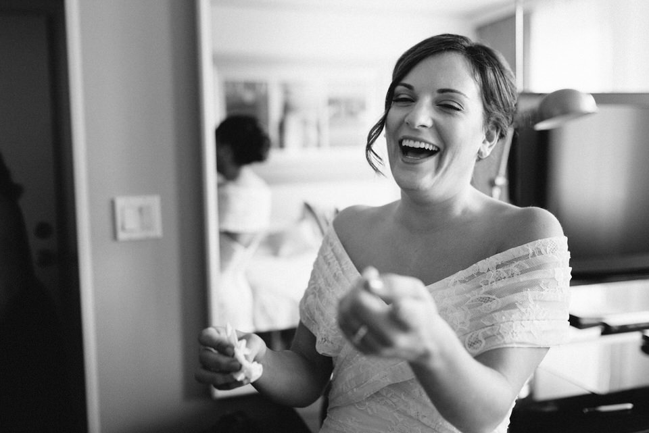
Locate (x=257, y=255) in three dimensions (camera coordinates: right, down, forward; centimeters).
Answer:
(-19, 11, 153)

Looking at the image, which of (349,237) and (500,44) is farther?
(500,44)

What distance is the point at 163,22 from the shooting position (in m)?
1.45

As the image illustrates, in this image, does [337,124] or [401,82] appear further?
[337,124]

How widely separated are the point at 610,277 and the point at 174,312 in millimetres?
1268

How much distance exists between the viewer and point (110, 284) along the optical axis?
4.78 feet

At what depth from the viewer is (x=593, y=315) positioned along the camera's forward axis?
5.00 feet

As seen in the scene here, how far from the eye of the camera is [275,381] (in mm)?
1101

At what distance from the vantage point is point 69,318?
4.75 ft

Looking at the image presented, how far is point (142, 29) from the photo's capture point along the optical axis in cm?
143

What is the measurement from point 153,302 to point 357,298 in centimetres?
107

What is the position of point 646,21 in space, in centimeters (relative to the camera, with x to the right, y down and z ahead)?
(127, -77, 211)

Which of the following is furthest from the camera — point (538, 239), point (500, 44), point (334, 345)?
point (500, 44)

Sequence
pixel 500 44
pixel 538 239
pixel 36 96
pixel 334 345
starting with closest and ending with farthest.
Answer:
pixel 538 239
pixel 334 345
pixel 36 96
pixel 500 44

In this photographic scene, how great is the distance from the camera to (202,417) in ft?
5.18

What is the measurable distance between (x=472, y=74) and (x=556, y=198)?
25.7 inches

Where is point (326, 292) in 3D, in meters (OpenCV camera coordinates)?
(0.00, 0.17, 1.17)

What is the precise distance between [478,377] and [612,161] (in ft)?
3.56

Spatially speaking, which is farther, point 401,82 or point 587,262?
point 587,262

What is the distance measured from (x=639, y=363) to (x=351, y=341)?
1.50m

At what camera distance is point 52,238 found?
1.40 m

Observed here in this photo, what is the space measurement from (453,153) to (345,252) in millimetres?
339

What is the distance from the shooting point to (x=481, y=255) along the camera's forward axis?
3.33ft
